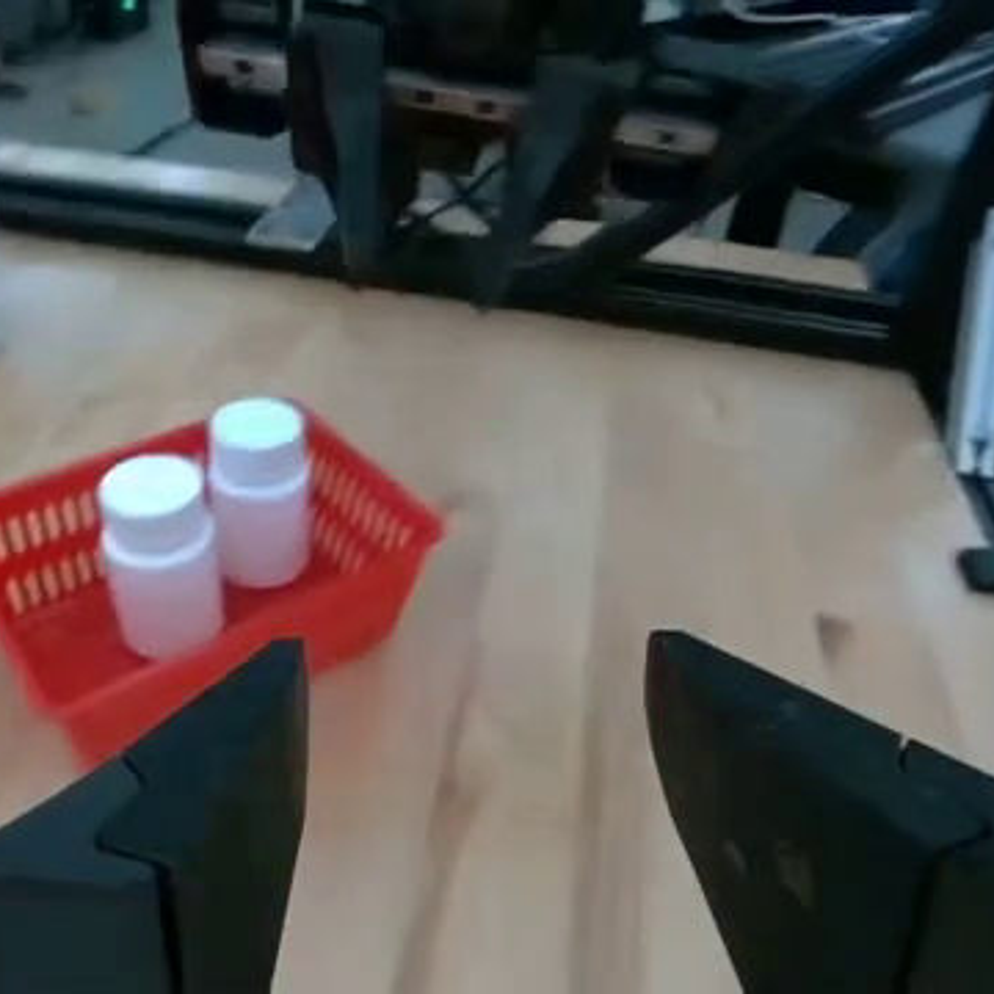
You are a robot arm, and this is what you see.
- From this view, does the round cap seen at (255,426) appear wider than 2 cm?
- yes
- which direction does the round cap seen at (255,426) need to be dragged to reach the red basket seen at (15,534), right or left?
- left
